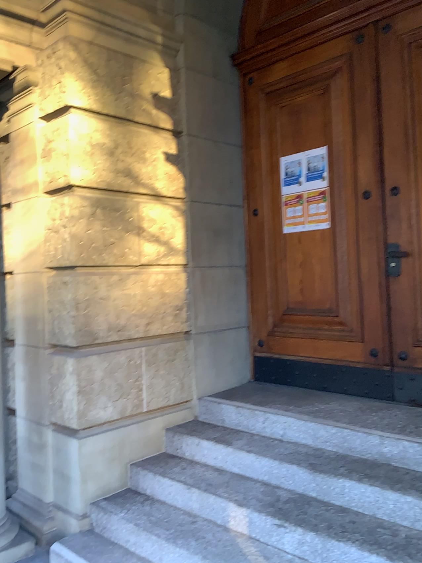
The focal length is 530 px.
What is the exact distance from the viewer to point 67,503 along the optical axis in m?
3.41

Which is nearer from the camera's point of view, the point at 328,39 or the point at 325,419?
the point at 325,419

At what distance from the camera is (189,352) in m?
3.99

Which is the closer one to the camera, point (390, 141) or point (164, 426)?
point (390, 141)

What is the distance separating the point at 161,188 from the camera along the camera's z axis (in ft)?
12.7

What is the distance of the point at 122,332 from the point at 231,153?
5.85ft

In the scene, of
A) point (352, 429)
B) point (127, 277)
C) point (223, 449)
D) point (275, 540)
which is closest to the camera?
point (275, 540)

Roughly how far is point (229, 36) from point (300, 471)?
11.1 ft

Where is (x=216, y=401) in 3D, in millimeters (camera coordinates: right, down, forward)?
(40, 887, 3923)

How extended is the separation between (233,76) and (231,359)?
237 cm

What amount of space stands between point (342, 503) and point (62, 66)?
3.10 m

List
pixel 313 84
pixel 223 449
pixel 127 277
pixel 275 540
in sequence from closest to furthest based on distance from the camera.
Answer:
1. pixel 275 540
2. pixel 223 449
3. pixel 127 277
4. pixel 313 84

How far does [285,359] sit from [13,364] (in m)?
2.05

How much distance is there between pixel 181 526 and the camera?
2934 millimetres

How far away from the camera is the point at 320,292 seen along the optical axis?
3941 mm

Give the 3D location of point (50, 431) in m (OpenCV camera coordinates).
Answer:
(-1.07, 1.00, 3.52)

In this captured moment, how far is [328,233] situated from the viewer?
3869 mm

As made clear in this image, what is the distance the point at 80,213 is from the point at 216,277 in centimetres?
129

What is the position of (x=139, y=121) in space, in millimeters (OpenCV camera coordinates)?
(-513, -1149, 3736)

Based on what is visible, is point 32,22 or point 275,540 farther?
point 32,22

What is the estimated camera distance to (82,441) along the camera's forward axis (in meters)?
3.32

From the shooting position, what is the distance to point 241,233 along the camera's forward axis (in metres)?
4.42

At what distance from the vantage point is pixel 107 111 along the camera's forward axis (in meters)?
3.53
